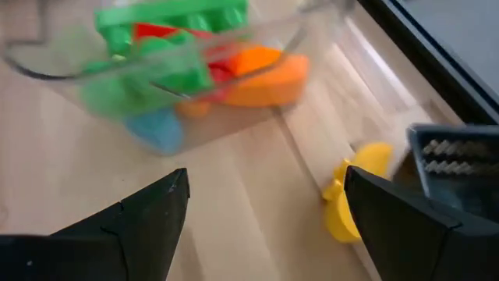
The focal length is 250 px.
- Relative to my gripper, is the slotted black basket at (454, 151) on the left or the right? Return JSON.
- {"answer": "right"}
